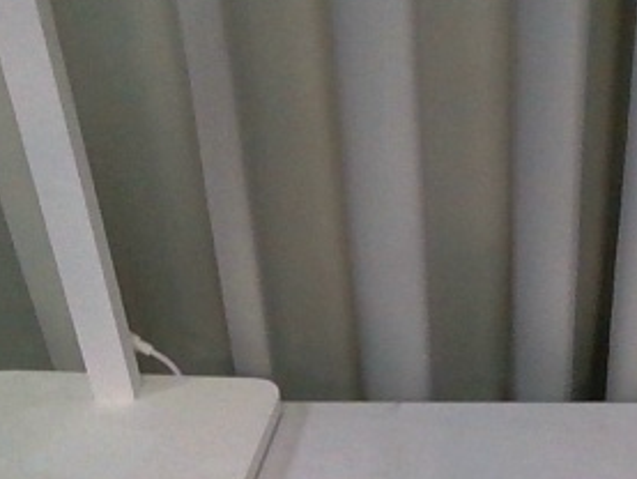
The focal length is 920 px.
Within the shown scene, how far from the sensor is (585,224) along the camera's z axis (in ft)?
1.888

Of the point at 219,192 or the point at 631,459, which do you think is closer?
the point at 631,459

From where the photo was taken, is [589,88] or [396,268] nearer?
[589,88]

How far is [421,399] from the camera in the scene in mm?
633

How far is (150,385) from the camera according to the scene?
0.618 m

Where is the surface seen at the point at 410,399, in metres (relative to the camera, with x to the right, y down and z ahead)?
(0.064, 0.112, 0.633)

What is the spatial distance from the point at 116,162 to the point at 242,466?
0.726 ft

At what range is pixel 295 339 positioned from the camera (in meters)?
0.657

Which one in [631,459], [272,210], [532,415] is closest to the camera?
[631,459]

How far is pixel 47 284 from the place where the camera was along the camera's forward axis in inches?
25.37

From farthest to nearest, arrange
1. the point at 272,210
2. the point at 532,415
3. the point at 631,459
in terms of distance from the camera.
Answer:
the point at 272,210, the point at 532,415, the point at 631,459

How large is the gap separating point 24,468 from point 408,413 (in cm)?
23.3

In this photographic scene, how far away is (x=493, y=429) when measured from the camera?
1.865ft

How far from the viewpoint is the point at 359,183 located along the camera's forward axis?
58.2 centimetres

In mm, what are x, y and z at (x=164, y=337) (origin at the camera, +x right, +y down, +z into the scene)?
(-109, 71, 677)

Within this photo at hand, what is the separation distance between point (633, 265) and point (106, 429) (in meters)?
0.341

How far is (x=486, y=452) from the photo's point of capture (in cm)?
54.5

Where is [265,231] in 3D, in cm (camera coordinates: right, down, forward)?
(-3.4, -0.4, 62.4)

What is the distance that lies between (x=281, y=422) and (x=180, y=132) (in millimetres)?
195

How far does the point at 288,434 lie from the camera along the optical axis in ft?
1.910

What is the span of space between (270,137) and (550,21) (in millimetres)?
188

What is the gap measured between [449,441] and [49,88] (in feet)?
0.987
